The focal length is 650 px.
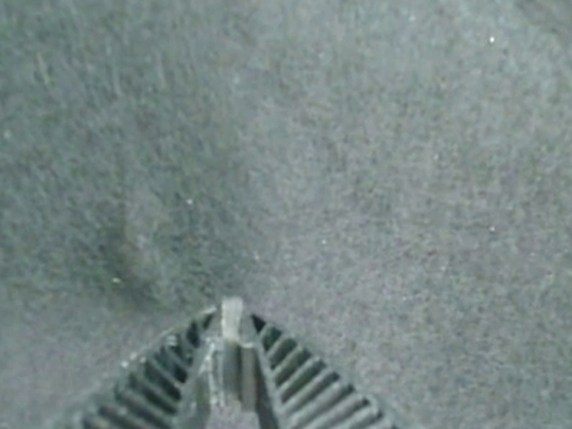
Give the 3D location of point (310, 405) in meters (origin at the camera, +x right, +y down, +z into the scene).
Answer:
(0.004, 0.028, 0.097)

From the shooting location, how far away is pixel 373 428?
93mm

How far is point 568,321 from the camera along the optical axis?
14.6cm

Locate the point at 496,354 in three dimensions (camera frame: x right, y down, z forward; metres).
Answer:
(0.047, 0.031, 0.144)

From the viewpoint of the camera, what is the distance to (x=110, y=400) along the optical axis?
0.09m

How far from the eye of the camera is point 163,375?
101 millimetres

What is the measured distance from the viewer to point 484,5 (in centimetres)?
14.6

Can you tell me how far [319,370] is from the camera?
105mm

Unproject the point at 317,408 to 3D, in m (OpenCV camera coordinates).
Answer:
(0.005, 0.029, 0.097)

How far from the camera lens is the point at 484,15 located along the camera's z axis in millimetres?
146

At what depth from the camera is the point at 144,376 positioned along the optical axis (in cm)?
10.1

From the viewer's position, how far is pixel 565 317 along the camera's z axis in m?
0.15
